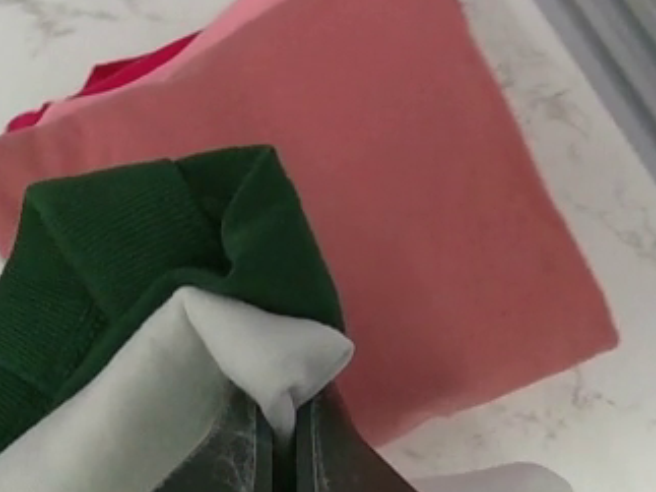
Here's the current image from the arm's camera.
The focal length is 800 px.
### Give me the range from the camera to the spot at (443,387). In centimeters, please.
approx. 34.1 cm

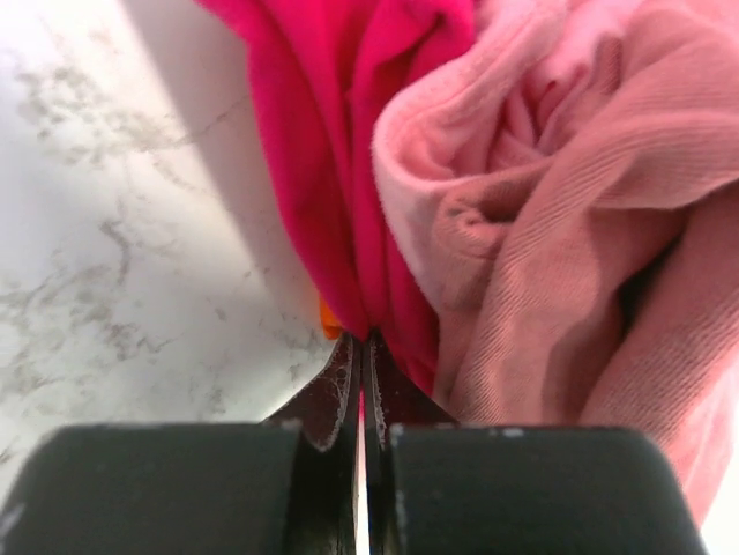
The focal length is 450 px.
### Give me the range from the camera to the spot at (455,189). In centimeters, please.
approx. 9.4 cm

